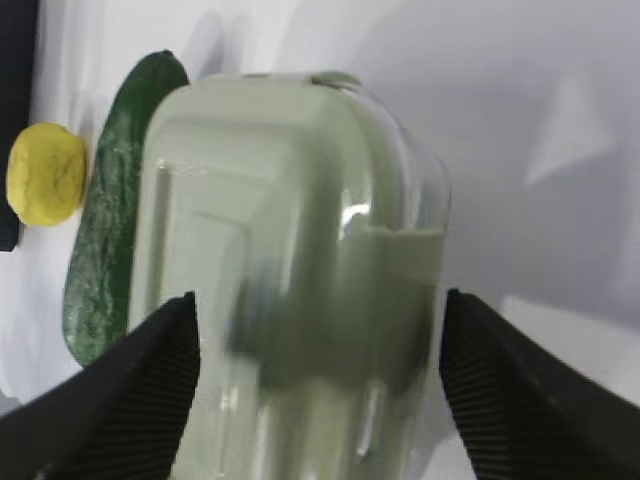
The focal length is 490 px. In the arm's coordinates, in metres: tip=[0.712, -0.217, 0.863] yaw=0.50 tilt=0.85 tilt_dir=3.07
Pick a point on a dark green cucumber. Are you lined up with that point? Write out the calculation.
Dark green cucumber: at (98, 277)
Spot straight below the gripper: (317, 324)
Gap right in the image ≈ -0.162 m
Gap up in the image ≈ -0.003 m
Image right, in the arm's axes = (cos(yaw), sin(yaw)) = (cos(0.50), sin(0.50)) = (0.878, 0.479)
Image up, in the arm's axes = (-sin(yaw), cos(yaw)) = (-0.479, 0.878)
Move = gap right · image right + gap up · image up = -0.162 · (0.878, 0.479) + (-0.003) · (-0.479, 0.878) = (-0.141, -0.080) m
New position = tip + move = (0.712, -0.217) + (-0.141, -0.080) = (0.571, -0.297) m
Length of the move = √((-0.141)² + (-0.080)²) = 0.162 m
Lined up (within 0.02 m)? 0.162 ≥ 0.02, so no
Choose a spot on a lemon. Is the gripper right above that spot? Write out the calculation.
Lemon: at (47, 164)
Spot straight below the gripper: (317, 324)
Gap right in the image ≈ -0.261 m
Gap up in the image ≈ 0.061 m
Image right, in the arm's axes = (cos(yaw), sin(yaw)) = (cos(0.50), sin(0.50)) = (0.878, 0.479)
Image up, in the arm's axes = (-sin(yaw), cos(yaw)) = (-0.479, 0.878)
Move = gap right · image right + gap up · image up = -0.261 · (0.878, 0.479) + 0.061 · (-0.479, 0.878) = (-0.258, -0.071) m
New position = tip + move = (0.712, -0.217) + (-0.258, -0.071) = (0.454, -0.288) m
Length of the move = √((-0.258)² + (-0.071)²) = 0.268 m
Lined up (within 0.02 m)? 0.268 ≥ 0.02, so no
